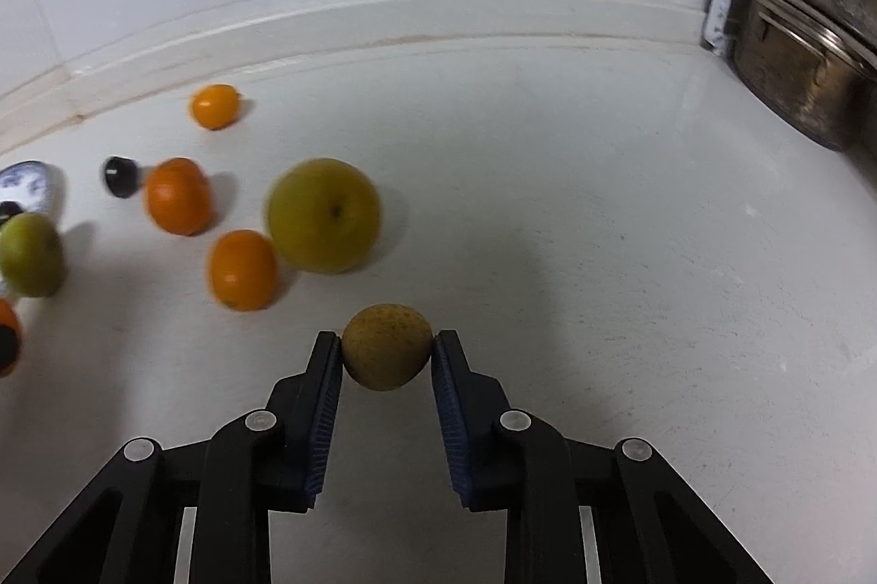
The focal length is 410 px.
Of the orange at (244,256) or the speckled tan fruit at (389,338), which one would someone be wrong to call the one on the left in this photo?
The speckled tan fruit
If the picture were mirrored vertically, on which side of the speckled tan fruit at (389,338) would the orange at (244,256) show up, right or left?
Left
